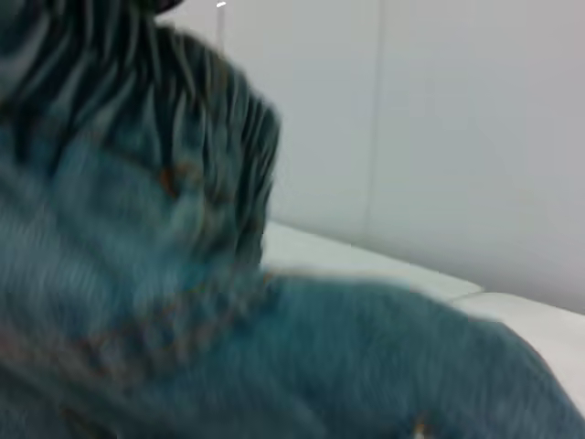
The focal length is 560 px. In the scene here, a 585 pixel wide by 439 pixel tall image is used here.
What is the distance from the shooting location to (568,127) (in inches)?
26.26

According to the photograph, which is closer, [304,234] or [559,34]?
[559,34]

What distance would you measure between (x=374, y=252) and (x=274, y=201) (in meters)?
0.26

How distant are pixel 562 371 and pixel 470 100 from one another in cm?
41.1

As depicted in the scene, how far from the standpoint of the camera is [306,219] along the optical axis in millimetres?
1022

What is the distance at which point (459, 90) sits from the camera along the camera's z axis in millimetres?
768

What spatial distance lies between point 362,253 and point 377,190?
4.43 inches

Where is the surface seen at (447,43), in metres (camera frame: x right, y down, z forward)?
(0.221, -0.247, 0.774)

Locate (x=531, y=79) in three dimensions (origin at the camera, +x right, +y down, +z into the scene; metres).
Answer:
(0.302, -0.177, 0.694)

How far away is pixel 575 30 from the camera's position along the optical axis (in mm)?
651

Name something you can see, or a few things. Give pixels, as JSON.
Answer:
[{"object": "gathered waistband", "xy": [219, 120]}]

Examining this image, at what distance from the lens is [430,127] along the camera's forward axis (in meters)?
0.81

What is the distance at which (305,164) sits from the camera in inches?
39.68

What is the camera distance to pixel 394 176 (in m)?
0.86

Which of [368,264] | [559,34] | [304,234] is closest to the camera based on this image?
[559,34]

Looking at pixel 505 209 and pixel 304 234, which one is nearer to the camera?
pixel 505 209

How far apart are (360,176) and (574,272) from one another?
0.35 metres

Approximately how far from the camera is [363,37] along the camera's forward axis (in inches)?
34.66
